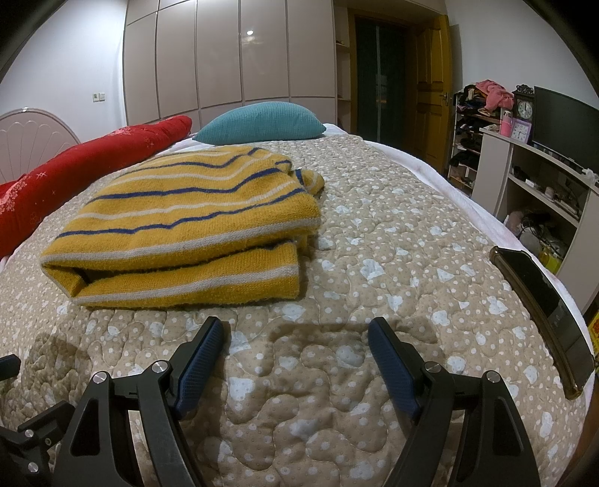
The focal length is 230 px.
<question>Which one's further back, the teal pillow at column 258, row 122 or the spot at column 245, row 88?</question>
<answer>Checking the teal pillow at column 258, row 122 against the spot at column 245, row 88, the farther from the camera turns out to be the spot at column 245, row 88.</answer>
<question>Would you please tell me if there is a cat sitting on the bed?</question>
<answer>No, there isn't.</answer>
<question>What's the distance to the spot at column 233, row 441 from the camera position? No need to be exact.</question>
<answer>Looking through the camera, the spot at column 233, row 441 is about 7cm away.</answer>
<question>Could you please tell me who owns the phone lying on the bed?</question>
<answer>Sorry, the photo can't show that.</answer>
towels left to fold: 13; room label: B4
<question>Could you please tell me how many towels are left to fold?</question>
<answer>13 towels</answer>
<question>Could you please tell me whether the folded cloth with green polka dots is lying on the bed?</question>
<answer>There is a folded cloth on the bed, but it is yellow with blue and whitish stripes rather than green polka dots.</answer>
